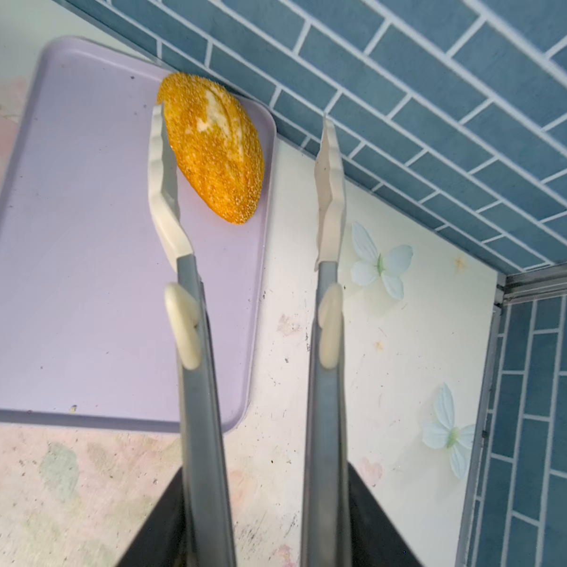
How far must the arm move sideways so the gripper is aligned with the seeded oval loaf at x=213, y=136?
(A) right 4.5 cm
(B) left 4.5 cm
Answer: (B)
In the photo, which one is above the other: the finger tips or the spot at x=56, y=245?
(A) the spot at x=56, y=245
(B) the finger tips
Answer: (A)
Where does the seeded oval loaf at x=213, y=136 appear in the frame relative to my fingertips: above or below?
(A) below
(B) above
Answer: (B)
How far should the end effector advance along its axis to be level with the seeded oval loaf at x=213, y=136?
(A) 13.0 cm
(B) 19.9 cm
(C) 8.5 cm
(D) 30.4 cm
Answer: (D)
